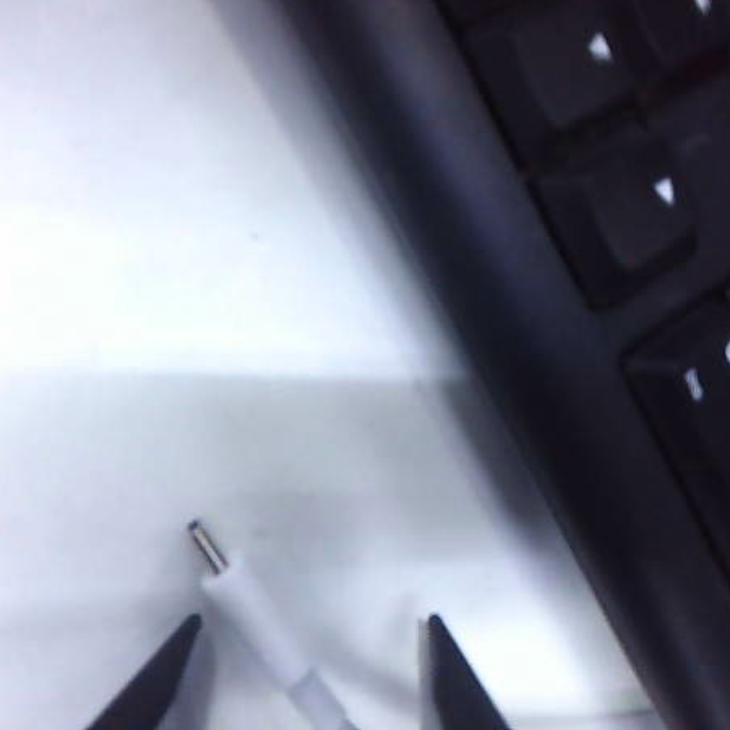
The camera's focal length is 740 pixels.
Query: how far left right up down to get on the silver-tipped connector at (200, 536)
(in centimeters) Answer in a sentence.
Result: The in-plane displacement between the gripper axis and the silver-tipped connector at (200, 536) amounts to 1.6 centimeters to the left and 0.6 centimeters up.
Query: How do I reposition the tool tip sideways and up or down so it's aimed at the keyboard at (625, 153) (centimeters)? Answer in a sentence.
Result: Lining the jaws up with the keyboard at (625, 153) requires a translation of 3.9 centimeters to the right and 5.2 centimeters up.
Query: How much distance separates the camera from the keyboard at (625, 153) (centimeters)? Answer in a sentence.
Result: Along the camera's viewing axis, the keyboard at (625, 153) is 9.6 centimeters out.
